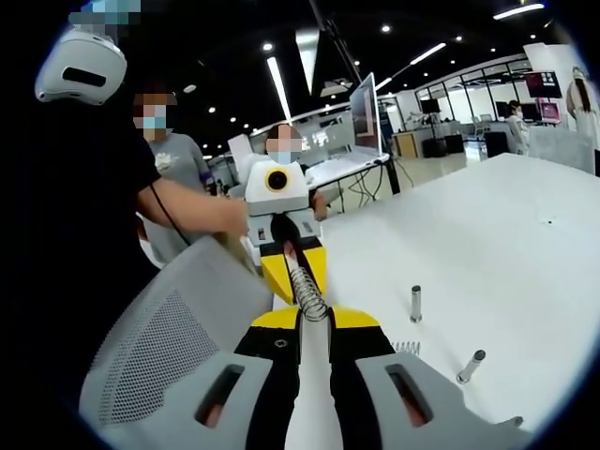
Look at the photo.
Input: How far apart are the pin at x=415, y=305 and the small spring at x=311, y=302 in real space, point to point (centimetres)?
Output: Straight line: 14.6 centimetres.
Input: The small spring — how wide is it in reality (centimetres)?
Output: It measures about 1.7 centimetres.
